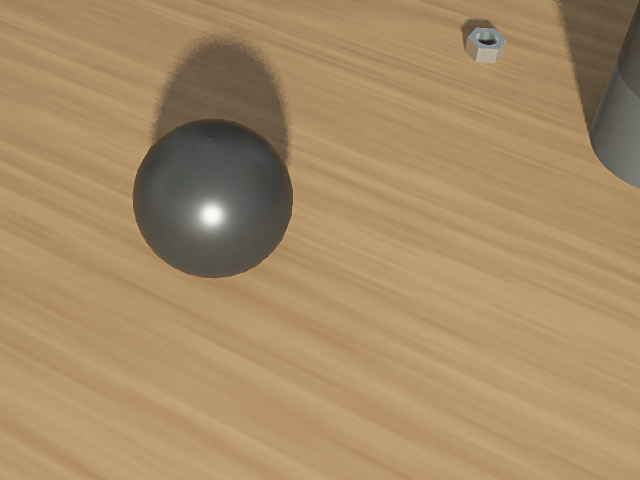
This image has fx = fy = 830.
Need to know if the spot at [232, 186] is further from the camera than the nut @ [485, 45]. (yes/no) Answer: no
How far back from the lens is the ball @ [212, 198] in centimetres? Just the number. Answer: 27.0
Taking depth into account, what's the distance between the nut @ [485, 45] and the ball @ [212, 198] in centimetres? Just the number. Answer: 18.5
